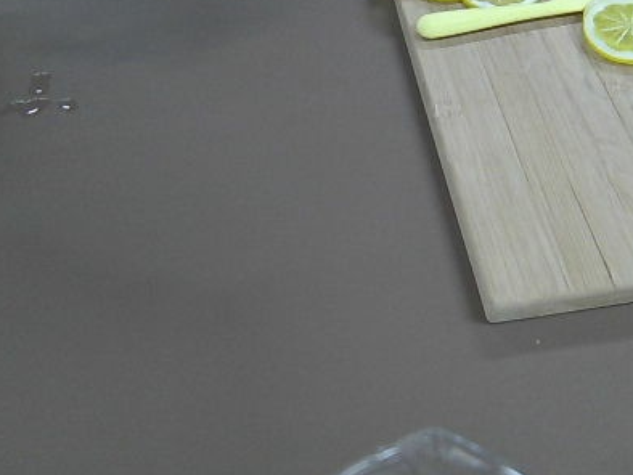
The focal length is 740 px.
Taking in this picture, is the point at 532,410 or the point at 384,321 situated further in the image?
the point at 384,321

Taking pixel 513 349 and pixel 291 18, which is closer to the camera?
pixel 513 349

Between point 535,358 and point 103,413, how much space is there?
0.705ft

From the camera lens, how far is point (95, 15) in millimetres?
574

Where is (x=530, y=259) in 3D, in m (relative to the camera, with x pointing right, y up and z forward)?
(0.111, -0.011, 0.381)

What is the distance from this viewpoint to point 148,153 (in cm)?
47.8

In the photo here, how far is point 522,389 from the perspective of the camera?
356 mm

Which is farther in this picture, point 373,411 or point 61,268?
point 61,268

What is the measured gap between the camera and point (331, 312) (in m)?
0.39

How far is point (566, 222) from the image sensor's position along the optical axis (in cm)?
39.3

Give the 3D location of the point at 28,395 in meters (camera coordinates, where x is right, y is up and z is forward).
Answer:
(-0.145, -0.080, 0.381)

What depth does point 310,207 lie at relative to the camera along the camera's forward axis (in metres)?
0.44

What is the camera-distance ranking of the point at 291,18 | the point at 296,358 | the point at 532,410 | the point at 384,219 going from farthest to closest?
1. the point at 291,18
2. the point at 384,219
3. the point at 296,358
4. the point at 532,410

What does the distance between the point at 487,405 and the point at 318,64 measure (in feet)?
0.89

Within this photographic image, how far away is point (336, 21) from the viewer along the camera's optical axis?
0.54m

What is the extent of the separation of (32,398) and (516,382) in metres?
0.24

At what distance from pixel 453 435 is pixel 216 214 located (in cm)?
19.0

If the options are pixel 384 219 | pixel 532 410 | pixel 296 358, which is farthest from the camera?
pixel 384 219

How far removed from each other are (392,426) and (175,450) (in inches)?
4.06

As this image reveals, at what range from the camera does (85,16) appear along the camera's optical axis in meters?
0.57

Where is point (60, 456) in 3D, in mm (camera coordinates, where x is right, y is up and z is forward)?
(-121, -104, 360)

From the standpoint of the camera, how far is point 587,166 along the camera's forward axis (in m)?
0.41

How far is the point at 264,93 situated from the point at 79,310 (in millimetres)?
190
